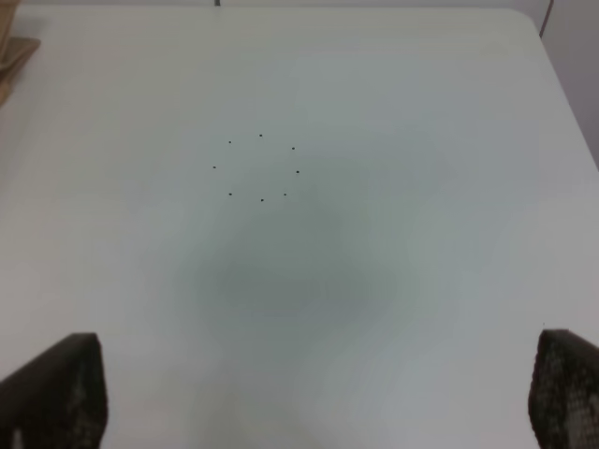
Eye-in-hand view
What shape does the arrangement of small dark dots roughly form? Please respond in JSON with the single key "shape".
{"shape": "circle"}
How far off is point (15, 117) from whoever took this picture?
52.3cm
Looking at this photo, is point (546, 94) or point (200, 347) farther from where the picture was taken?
Point (546, 94)
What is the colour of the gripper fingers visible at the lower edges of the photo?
The gripper fingers are black.
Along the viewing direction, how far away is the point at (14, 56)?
57.1cm
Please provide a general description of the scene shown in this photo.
The photo looks down on a pale, smooth, slightly reflective surface that is largely empty. A group of small dark dots appears on it, somewhat above the middle of the view. Dark, blurred gripper fingers are visible at the lower left and lower right edges, and a brown object is partly visible at the upper left.
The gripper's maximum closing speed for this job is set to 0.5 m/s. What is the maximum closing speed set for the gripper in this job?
0.5 m/s
